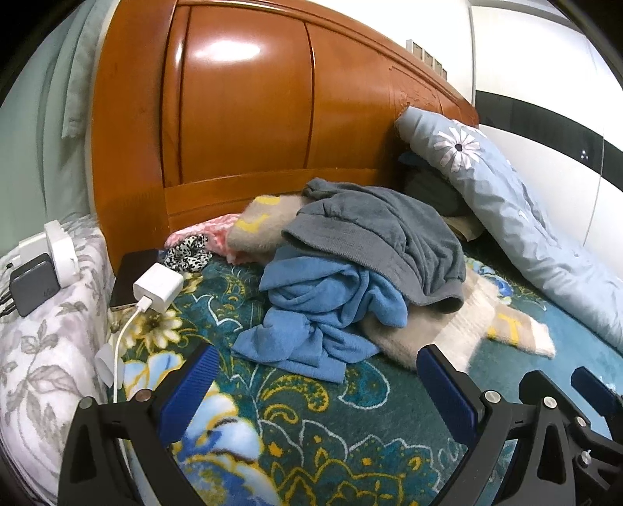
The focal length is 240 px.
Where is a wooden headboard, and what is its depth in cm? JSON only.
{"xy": [221, 104], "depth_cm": 30.5}
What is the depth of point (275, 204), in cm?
33.8
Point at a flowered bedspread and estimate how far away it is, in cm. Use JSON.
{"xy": [269, 436], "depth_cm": 15.2}
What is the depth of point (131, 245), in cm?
32.6
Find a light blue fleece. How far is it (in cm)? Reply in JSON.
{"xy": [308, 334], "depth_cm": 22.7}
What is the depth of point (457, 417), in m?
0.07
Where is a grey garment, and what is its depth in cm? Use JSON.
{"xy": [379, 229], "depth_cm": 23.9}
